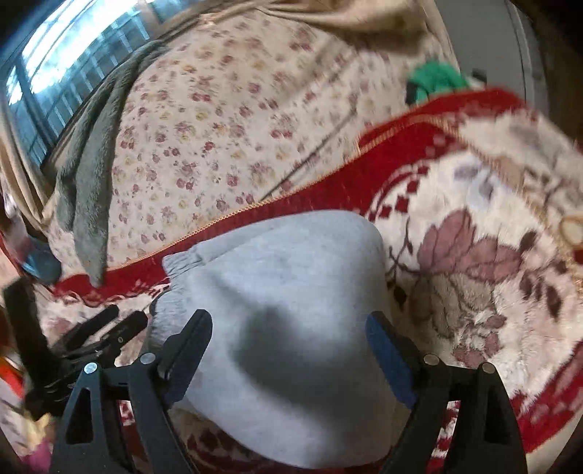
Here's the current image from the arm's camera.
point (272, 173) camera depth	42 centimetres
point (468, 310) depth estimate	15 centimetres
depth reading for point (457, 247)	18 centimetres
viewer distance to point (150, 89)	37 centimetres
distance camera to point (319, 228)	17 centimetres
depth at point (354, 375)	12 centimetres
depth reading for point (121, 280)	54 centimetres
